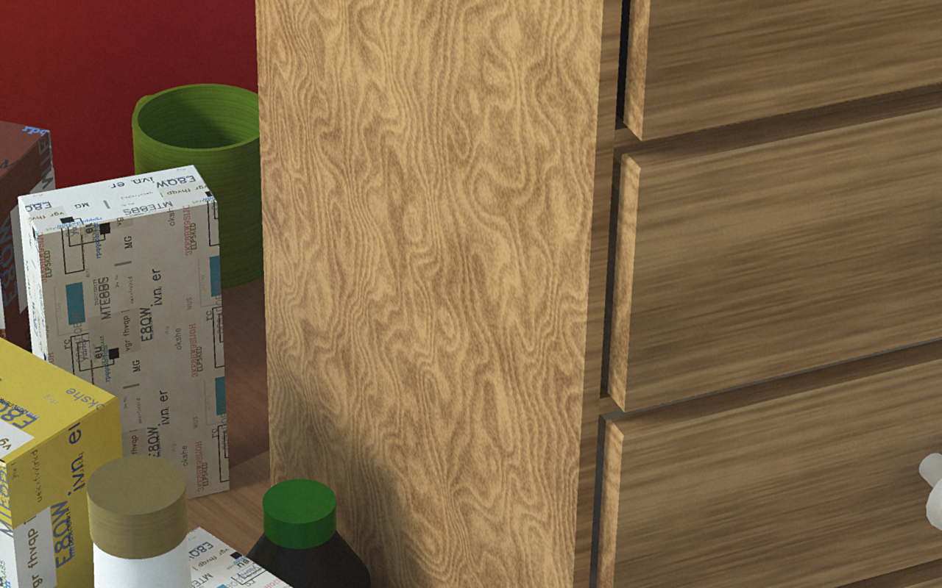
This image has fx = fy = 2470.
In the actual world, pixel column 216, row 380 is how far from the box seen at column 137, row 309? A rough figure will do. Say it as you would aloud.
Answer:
sixty-two millimetres
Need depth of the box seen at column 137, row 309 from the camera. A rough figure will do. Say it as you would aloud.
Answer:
one thousand one hundred sixty-four millimetres
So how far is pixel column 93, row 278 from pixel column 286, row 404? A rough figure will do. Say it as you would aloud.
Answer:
one hundred twelve millimetres
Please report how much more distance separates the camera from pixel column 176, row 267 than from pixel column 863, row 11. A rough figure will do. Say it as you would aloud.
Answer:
four hundred twenty-three millimetres
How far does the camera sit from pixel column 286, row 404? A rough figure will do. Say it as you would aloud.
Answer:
one thousand one hundred sixteen millimetres
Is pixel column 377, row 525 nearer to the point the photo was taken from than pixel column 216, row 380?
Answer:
yes
